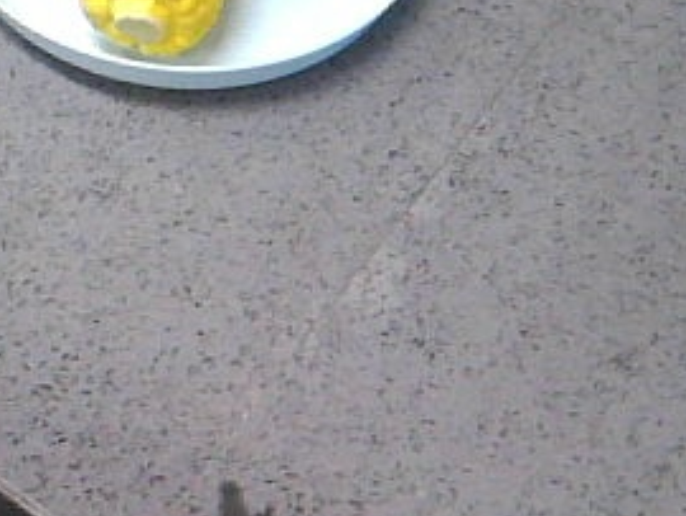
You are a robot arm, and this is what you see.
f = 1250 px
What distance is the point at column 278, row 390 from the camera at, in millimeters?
379 mm
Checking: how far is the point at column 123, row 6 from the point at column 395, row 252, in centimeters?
12.3 cm
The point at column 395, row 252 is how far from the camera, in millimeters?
415 mm
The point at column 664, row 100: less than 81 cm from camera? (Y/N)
Y
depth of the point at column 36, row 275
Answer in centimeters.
38.7 cm
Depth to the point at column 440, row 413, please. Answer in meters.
0.384 m
